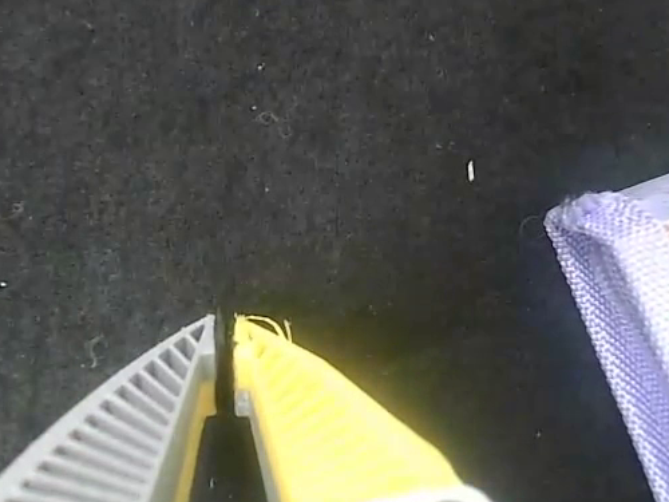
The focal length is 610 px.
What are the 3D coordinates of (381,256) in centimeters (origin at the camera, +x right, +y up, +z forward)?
(1.2, -0.1, 15.6)

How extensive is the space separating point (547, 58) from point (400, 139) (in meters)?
0.043

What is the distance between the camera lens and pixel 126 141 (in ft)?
0.499

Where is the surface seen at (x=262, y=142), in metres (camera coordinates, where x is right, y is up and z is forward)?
(-0.018, 0.028, 0.155)

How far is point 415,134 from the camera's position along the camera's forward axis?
0.158 m

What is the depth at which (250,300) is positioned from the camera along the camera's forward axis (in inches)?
6.06

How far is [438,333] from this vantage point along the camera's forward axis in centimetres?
15.7

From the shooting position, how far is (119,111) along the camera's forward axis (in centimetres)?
15.2

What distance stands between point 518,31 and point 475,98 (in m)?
0.021

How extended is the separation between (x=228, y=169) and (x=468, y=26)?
0.238ft

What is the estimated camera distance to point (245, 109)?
0.154m

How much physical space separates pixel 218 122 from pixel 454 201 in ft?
0.209

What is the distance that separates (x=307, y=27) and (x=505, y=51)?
0.052 m

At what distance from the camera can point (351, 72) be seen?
157 mm

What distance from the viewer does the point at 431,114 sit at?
0.158m

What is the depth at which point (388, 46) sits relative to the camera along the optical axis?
6.21 inches

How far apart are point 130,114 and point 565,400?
5.19 inches

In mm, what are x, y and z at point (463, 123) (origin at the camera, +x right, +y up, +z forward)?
(33, 33, 159)
